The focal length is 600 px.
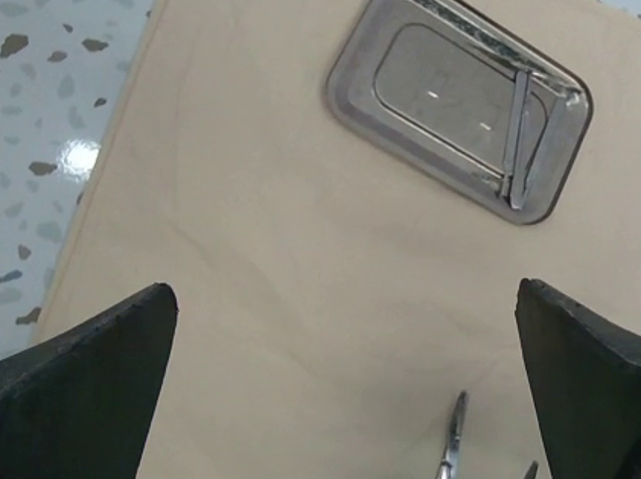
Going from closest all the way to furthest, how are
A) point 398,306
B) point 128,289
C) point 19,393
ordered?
1. point 19,393
2. point 128,289
3. point 398,306

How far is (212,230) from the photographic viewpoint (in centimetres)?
49.4

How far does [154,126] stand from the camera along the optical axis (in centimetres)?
49.0

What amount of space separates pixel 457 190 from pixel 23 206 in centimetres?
35.6

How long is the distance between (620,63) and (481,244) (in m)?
0.250

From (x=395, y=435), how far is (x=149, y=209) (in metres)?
0.277

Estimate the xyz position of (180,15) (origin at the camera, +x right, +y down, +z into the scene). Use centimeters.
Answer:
(-11.7, -18.8, 49.8)

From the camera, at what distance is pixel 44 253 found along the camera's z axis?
0.475 m

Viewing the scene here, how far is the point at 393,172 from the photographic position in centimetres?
52.3

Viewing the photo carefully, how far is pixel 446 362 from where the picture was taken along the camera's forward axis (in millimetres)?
524

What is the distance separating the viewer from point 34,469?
91mm

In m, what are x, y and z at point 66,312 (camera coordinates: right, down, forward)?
(-0.191, 0.054, 0.474)

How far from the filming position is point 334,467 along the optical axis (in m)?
0.503

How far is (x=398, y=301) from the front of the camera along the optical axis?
519 mm

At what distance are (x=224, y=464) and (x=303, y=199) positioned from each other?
8.64 inches

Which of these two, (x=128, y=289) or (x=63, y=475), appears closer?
(x=63, y=475)

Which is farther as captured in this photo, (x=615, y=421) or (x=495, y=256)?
(x=495, y=256)
